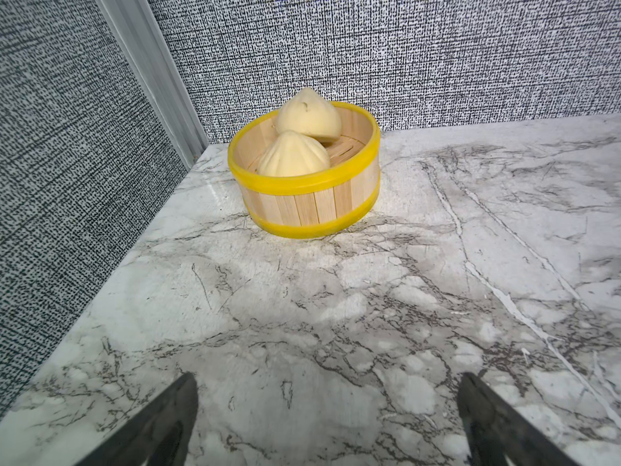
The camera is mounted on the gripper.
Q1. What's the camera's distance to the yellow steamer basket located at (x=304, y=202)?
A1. Its depth is about 0.224 metres.

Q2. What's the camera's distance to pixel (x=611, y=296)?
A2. Its depth is about 0.170 metres.

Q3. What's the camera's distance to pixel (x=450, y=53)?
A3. Its depth is about 0.354 metres.

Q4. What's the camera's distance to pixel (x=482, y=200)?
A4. Its depth is about 0.246 metres.

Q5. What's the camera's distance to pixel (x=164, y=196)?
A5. Its depth is about 0.419 metres.

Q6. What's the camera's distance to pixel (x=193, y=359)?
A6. Its depth is about 0.187 metres.

